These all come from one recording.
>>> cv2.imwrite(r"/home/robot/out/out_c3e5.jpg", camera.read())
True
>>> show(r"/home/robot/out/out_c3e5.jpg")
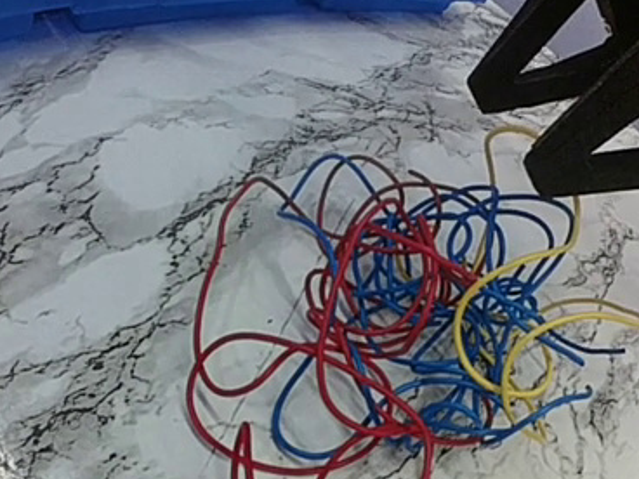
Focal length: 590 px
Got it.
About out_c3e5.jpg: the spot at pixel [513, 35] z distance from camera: 17.2 centimeters
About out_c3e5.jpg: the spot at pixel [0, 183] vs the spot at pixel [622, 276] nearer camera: The spot at pixel [0, 183]
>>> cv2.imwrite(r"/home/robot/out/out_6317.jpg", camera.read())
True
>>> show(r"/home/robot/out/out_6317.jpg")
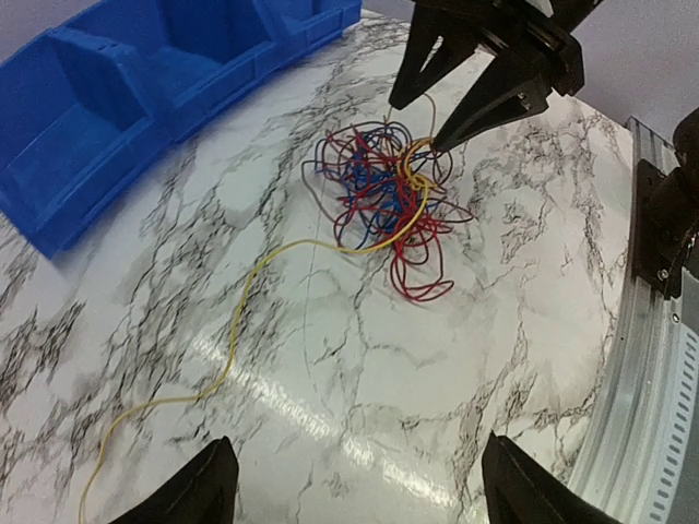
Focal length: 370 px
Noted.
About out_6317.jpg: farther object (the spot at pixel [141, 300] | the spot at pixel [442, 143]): The spot at pixel [141, 300]
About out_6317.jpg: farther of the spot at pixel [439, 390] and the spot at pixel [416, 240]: The spot at pixel [416, 240]
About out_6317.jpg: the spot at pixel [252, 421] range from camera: 21.5 centimeters
